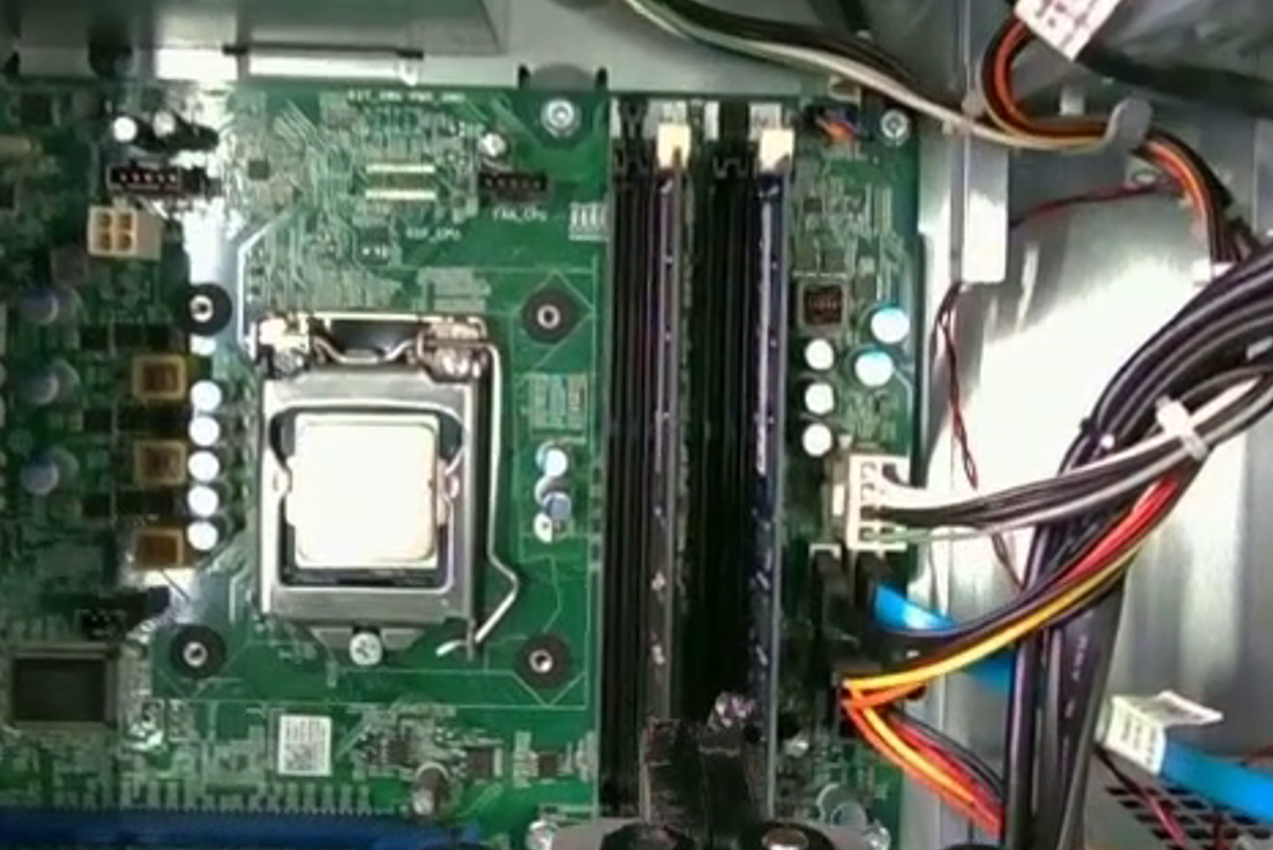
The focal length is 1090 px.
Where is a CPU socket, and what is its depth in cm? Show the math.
Location: (381, 405)
Edges: (379, 315), (379, 629)
Size in the image = 629 − 315 = 314 px
True size ≈ 6.7 cm
Distance = focal length × true size / size in the image = 1090 × 6.7 / 314 = 23.3 cm
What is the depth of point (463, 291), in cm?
23.6
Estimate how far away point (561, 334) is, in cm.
23.7
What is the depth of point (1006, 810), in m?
0.188
